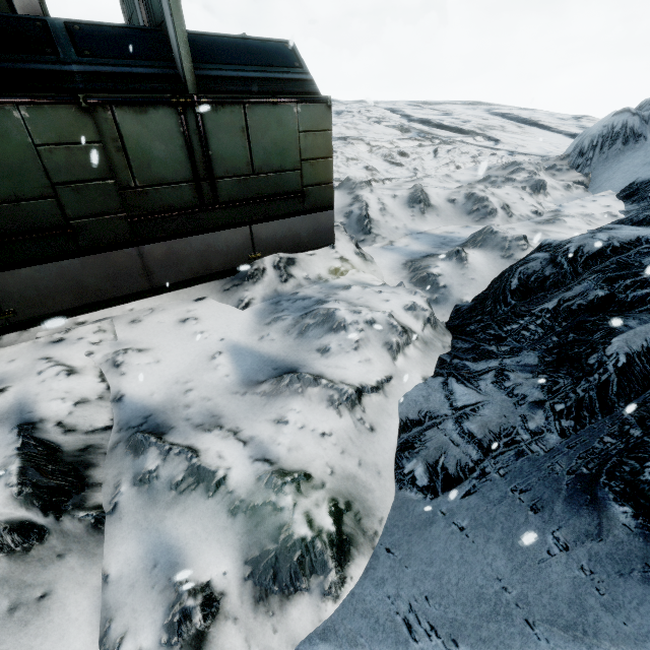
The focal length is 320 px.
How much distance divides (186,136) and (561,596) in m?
6.29

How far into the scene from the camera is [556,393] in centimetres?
327

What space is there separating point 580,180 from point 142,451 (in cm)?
1761

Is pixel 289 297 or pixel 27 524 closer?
pixel 27 524

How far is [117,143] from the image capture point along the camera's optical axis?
4258 millimetres

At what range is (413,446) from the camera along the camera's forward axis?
130 inches

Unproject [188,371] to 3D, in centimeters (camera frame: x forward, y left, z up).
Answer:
(425, 178, -60)

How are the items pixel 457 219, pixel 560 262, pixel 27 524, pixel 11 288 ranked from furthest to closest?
pixel 457 219
pixel 560 262
pixel 11 288
pixel 27 524

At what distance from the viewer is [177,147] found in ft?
15.2

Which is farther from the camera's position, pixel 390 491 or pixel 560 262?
pixel 560 262

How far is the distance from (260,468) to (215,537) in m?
0.58

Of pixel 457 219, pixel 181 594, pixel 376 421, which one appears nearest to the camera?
pixel 181 594

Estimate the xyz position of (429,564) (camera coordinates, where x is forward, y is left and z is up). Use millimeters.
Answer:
(2580, -826, -1899)

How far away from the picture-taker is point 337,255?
6625mm

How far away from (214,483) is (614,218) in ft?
40.1

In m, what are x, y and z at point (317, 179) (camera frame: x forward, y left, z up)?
(6.05, 0.14, 2.71)

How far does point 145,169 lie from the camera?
4.54 m

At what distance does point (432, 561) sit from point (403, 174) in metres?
14.0

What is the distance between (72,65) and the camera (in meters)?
4.16

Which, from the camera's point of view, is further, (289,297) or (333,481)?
(289,297)

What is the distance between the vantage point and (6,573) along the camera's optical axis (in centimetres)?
232

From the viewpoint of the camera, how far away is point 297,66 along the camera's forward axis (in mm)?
5738

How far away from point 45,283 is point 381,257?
582 cm
